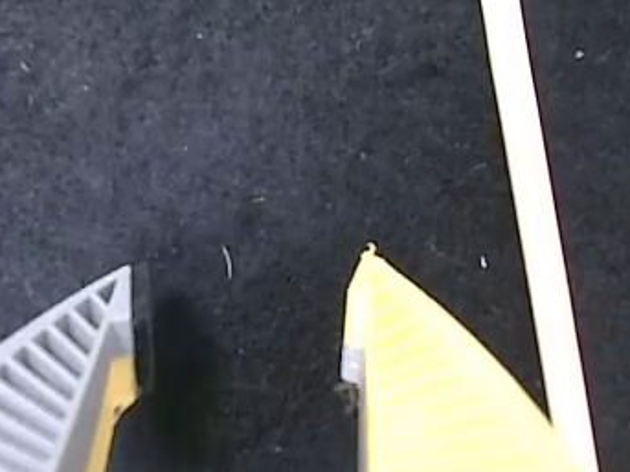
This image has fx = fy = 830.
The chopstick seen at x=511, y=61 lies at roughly 14.5 cm from the camera.
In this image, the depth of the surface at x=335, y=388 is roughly 13.9 cm.
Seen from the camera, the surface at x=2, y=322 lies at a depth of 13.2 cm.
